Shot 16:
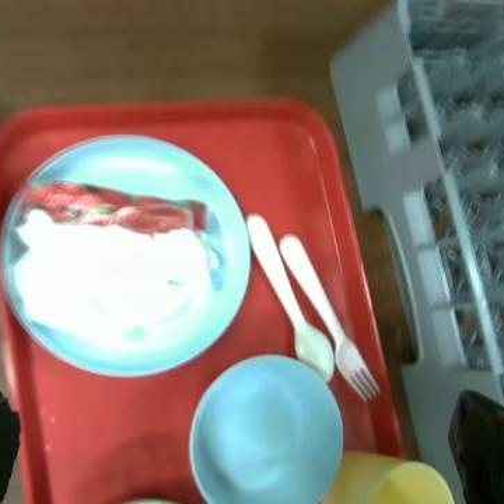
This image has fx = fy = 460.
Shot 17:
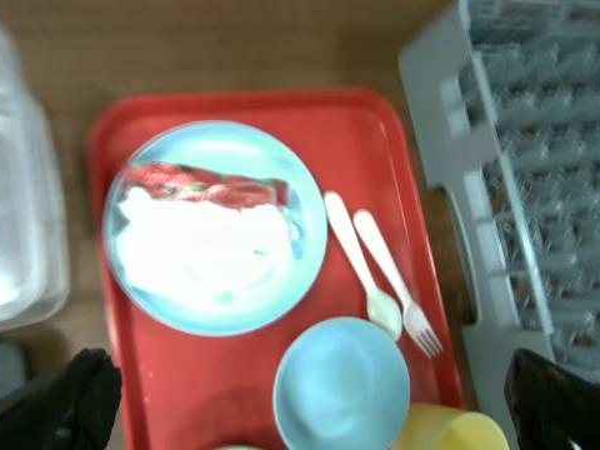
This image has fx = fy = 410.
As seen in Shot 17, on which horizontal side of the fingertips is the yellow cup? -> right
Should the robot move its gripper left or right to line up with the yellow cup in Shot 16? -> right
